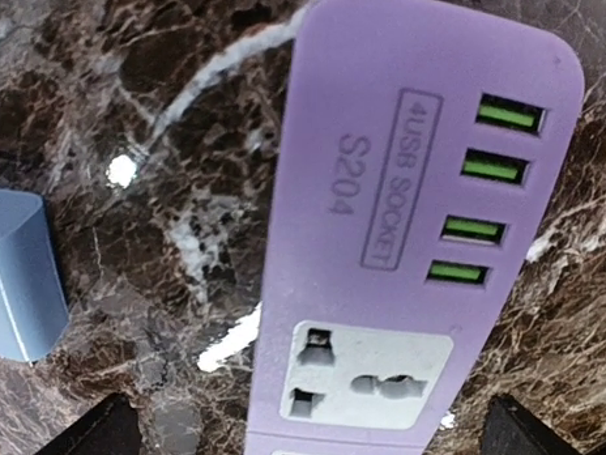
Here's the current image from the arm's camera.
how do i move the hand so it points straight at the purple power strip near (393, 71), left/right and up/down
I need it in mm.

12 mm right, then 76 mm up

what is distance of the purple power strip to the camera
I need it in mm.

65 mm

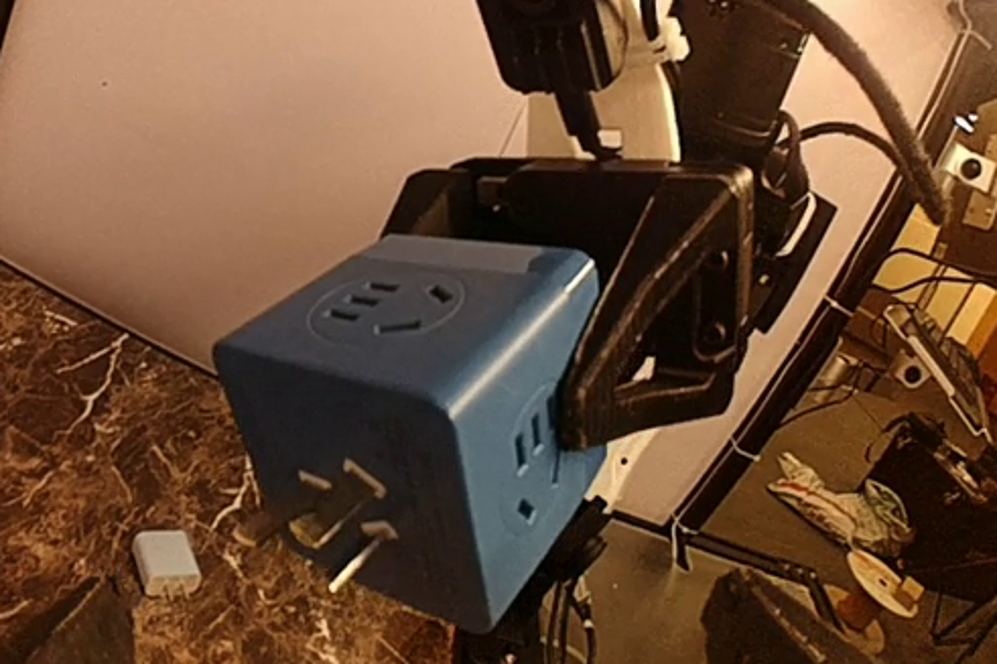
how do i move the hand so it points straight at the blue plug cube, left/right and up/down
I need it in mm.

5 mm left, then 23 mm up

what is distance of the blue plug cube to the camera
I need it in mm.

108 mm

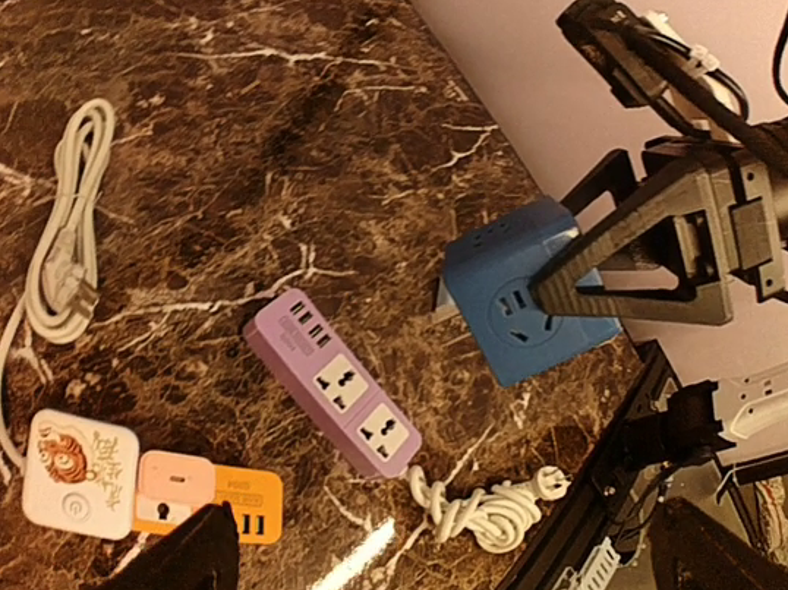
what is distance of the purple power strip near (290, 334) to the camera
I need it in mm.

349 mm

